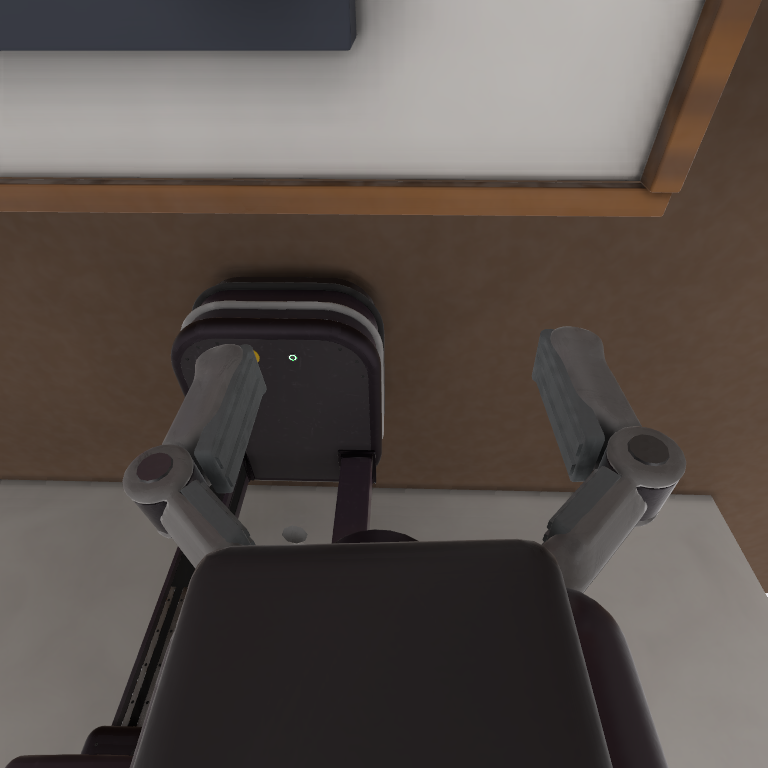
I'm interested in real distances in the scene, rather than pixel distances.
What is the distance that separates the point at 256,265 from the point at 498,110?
980mm

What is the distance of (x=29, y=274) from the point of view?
1.221 meters

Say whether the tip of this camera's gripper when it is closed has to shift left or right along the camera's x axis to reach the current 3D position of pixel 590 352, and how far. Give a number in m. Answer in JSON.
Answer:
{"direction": "right", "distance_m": 0.043}

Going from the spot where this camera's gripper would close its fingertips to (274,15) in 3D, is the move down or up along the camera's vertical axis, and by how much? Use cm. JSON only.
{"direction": "up", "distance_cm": 17.6}

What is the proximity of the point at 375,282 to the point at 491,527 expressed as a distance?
1023mm

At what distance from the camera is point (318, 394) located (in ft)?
3.643

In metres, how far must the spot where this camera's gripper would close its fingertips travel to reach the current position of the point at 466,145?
0.247

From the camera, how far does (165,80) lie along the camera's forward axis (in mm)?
289

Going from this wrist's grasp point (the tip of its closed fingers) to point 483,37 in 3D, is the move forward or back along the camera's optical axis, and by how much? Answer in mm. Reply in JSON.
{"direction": "forward", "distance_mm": 150}

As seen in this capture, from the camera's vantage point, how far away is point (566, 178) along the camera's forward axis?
322 millimetres

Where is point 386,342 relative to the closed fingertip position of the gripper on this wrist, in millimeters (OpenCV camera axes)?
(4, -112, 1221)

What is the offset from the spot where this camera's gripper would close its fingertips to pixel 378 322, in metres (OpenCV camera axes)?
(-0.017, -0.146, 1.045)

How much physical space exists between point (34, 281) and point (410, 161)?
1.318m

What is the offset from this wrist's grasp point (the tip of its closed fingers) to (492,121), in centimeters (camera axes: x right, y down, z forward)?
(6.6, -16.1, 17.9)

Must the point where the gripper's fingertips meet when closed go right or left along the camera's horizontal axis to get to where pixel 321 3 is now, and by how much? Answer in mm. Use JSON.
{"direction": "left", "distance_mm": 33}

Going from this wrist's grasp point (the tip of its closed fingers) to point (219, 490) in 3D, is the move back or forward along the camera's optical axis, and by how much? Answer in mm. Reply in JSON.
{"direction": "back", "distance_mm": 18}

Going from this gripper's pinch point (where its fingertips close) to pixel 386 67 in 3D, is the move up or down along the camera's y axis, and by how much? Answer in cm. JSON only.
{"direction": "up", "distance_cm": 18.3}

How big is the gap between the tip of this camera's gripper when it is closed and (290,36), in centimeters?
21.2

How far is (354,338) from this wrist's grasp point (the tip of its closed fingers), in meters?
0.891

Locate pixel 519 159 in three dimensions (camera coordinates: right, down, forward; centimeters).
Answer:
(9.1, -15.0, 31.4)
